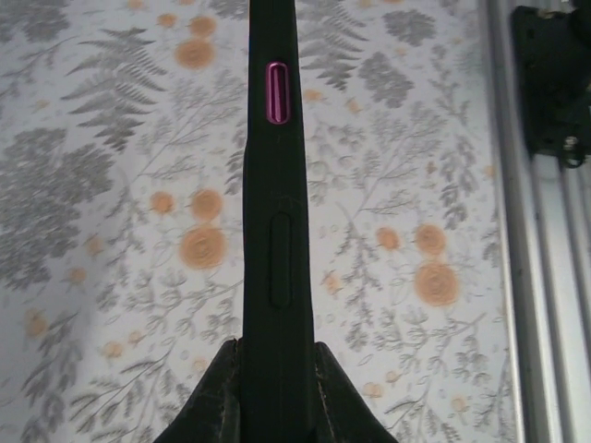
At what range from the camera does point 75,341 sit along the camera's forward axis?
296 mm

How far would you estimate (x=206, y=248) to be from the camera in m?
0.338

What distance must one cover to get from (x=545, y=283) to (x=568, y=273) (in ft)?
0.083

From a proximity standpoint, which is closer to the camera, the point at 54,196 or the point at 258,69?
the point at 258,69

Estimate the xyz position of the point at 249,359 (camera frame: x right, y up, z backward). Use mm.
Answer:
(-8, -24, -68)

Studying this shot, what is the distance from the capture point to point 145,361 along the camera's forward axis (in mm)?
298

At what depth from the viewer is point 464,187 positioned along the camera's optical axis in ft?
1.298

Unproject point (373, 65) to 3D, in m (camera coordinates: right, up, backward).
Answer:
(0.084, 0.170, -0.440)

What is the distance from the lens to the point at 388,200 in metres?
0.379

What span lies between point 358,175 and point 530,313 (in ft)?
0.622

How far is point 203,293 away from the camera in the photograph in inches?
12.72

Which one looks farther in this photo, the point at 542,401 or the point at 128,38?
the point at 128,38

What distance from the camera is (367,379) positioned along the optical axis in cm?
31.6

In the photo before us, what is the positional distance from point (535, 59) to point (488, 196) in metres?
0.176

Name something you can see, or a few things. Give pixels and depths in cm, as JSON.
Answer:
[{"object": "case", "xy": [278, 185], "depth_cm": 7.9}]

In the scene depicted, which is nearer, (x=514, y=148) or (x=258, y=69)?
(x=258, y=69)

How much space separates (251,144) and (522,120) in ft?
1.435

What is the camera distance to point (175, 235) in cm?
33.8
